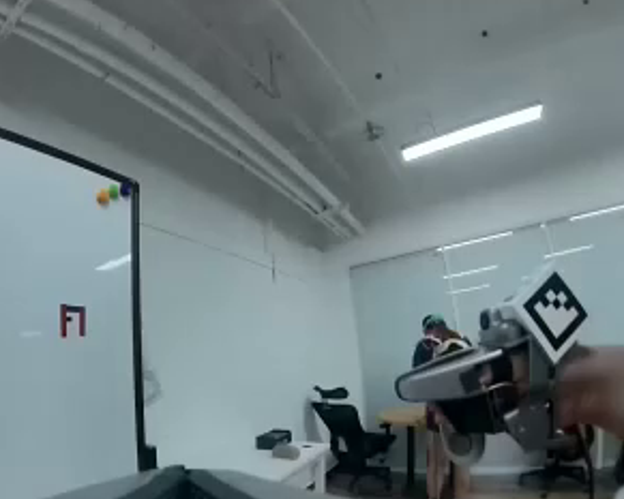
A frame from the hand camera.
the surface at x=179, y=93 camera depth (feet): 6
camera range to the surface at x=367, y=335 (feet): 13
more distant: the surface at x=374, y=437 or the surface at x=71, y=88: surface at x=374, y=437
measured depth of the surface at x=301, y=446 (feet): 6
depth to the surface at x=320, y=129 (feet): 12
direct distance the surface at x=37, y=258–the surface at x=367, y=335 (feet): 12
